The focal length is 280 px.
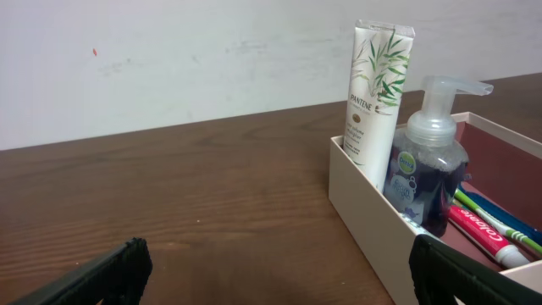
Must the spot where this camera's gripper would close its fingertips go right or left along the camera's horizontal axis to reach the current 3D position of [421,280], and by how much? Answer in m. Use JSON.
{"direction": "right", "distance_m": 0.044}

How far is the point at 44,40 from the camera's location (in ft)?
1.571

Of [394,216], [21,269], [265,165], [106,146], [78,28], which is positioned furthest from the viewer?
[106,146]

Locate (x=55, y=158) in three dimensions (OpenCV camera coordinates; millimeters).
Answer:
(-416, 9, 519)

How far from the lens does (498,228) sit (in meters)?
0.289

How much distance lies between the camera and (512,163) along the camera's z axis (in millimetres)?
300

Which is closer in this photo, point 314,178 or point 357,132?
point 357,132

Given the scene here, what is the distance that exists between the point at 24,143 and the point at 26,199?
224 mm

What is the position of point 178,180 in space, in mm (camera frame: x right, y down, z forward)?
(-148, 42, 428)

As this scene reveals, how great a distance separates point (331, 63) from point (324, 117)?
122 millimetres

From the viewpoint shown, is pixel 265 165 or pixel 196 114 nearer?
pixel 265 165

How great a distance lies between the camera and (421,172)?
265 millimetres

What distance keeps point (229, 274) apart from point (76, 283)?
23.6cm

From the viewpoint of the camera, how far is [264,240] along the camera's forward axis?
0.315 meters

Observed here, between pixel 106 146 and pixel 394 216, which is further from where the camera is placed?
pixel 106 146

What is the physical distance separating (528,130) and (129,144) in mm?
737

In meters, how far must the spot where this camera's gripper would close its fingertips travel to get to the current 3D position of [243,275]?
0.206

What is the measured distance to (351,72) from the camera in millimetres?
267

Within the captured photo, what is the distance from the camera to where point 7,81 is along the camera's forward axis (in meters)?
0.501

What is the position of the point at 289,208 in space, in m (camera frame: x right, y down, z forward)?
(0.021, 0.072, 0.356)

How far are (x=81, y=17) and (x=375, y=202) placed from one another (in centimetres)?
55.6

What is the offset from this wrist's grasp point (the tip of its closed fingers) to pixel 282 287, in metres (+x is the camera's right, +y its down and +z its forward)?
(0.010, 0.096, 0.169)

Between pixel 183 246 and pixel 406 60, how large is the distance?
295mm

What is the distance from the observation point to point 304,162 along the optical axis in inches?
17.47

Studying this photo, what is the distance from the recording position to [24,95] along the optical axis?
0.518 metres

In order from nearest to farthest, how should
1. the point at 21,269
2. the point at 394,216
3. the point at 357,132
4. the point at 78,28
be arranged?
the point at 394,216
the point at 357,132
the point at 21,269
the point at 78,28

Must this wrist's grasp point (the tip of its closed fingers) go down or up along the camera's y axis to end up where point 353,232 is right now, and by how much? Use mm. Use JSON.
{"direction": "down", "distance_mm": 52}
